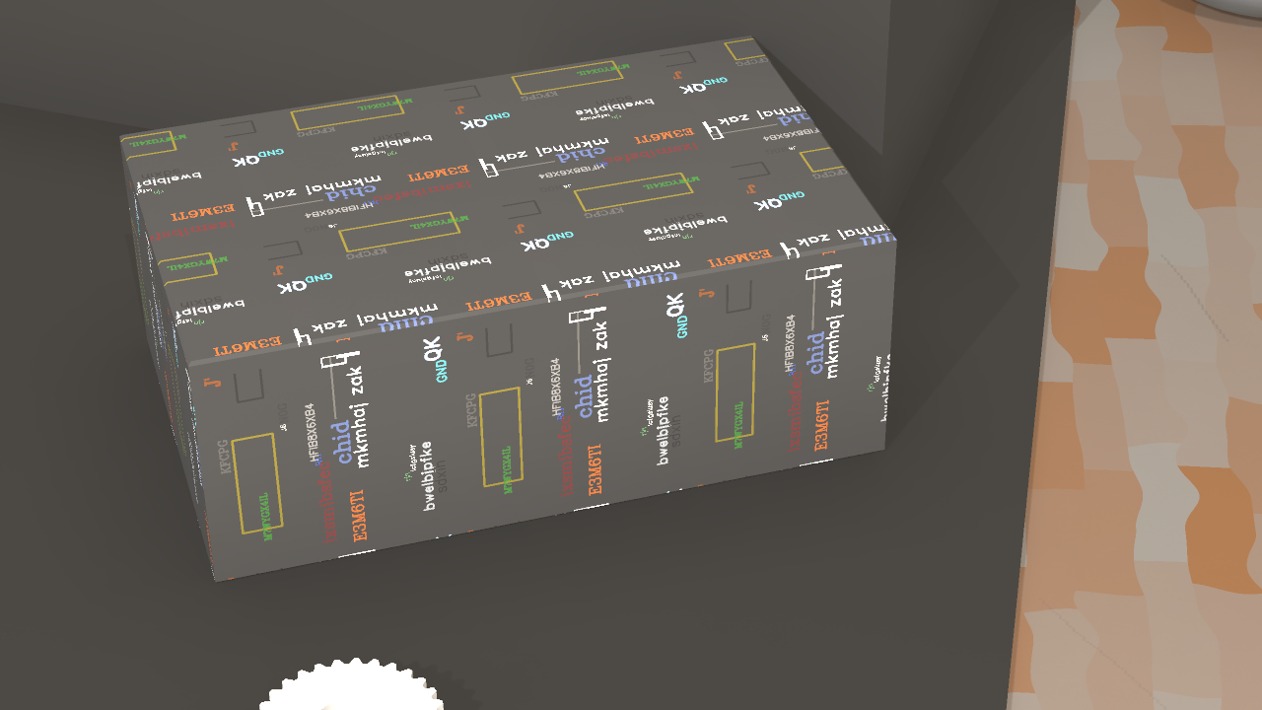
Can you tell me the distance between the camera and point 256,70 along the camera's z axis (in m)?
0.768

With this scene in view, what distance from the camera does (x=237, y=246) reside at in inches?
24.70

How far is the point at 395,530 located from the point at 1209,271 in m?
0.241

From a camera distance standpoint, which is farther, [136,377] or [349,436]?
[136,377]

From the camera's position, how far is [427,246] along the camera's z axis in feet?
2.056

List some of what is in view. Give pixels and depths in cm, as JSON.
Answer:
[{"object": "box", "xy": [505, 301], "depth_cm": 60.8}]

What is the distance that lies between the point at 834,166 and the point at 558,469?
0.099m

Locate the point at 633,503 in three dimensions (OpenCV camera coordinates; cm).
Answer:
(0.1, 3.5, 64.9)

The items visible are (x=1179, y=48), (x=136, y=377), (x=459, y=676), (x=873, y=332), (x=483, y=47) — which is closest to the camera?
(x=459, y=676)

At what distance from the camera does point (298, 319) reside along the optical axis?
60.3 centimetres

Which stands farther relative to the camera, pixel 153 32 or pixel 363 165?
pixel 153 32

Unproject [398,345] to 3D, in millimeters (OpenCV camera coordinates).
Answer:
(-52, -2, 604)

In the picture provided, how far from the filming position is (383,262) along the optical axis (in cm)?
62.1

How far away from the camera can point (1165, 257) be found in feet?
2.420

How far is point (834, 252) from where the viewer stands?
2.052 feet

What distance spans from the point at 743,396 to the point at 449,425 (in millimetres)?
72

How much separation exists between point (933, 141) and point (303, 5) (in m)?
0.184

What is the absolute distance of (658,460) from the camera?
2.115 ft
